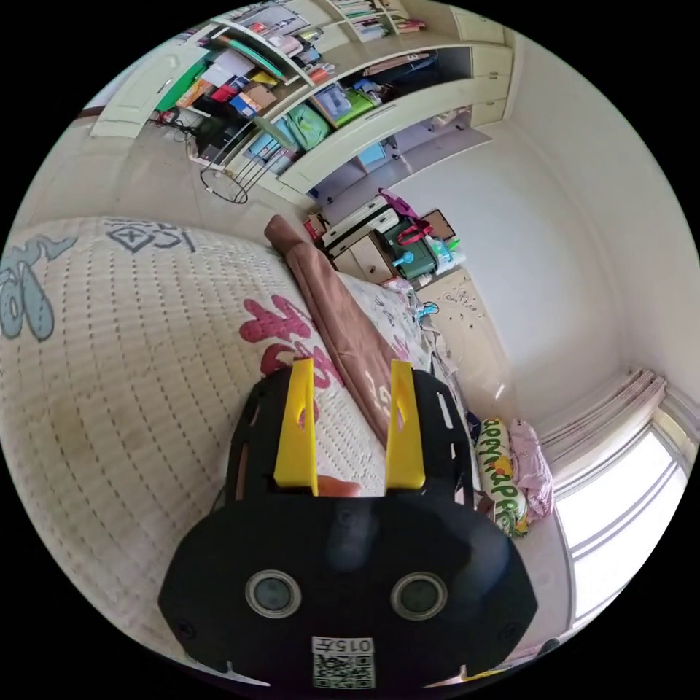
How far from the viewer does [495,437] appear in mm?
1764

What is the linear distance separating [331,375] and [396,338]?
0.54 m

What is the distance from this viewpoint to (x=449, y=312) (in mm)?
2274

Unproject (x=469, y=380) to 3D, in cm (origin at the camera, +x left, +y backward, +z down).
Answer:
(-144.8, -232.4, 29.4)

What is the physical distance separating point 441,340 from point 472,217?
1.72 m

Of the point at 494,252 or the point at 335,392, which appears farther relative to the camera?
the point at 494,252

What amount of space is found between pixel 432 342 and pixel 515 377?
1.46 m

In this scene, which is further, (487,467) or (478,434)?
(478,434)

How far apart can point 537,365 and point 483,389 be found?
0.88m

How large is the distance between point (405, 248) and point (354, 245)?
568 mm

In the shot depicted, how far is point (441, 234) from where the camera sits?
85.70 inches

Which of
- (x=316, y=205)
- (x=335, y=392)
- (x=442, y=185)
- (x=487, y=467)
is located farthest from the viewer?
(x=316, y=205)

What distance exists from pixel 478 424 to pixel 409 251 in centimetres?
209.6

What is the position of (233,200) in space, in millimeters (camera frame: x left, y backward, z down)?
(1019, -1235, -1310)

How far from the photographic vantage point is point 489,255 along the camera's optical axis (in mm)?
2025

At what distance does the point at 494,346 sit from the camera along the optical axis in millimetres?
2219

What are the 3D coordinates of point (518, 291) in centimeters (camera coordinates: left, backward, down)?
(-204.7, -199.6, -82.1)

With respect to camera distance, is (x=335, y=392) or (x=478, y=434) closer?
(x=335, y=392)

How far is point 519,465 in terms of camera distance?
1.32 metres

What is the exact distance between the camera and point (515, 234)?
1828 millimetres

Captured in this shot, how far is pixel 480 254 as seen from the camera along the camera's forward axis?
6.765ft

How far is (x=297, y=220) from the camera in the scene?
2.14 metres

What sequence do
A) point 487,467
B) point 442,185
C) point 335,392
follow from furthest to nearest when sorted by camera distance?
point 442,185
point 487,467
point 335,392
